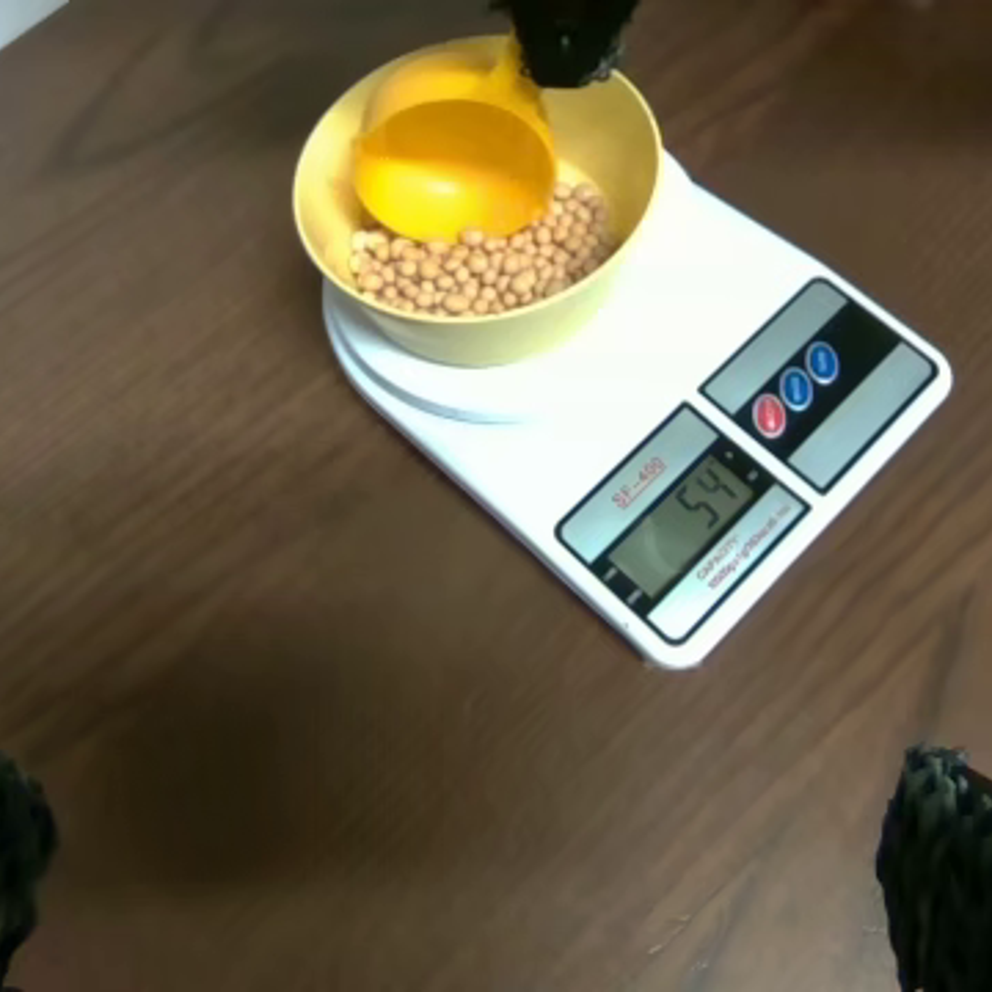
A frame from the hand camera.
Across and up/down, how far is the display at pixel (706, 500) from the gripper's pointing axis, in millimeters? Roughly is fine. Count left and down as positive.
-78, +59
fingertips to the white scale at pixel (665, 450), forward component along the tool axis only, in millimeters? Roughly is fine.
209
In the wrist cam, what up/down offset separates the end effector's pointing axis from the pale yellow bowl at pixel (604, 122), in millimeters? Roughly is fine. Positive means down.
-53
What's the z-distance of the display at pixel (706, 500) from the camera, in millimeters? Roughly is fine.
297
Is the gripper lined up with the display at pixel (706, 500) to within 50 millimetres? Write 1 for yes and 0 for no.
0
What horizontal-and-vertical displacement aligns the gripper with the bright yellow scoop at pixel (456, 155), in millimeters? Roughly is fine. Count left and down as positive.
+5, -44
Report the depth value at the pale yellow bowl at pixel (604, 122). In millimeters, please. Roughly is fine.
305
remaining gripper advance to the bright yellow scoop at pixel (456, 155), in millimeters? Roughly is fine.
240
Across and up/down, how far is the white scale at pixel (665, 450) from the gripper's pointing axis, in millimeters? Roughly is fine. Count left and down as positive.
-66, +47
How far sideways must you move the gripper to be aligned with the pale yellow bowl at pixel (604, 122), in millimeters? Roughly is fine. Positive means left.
-46
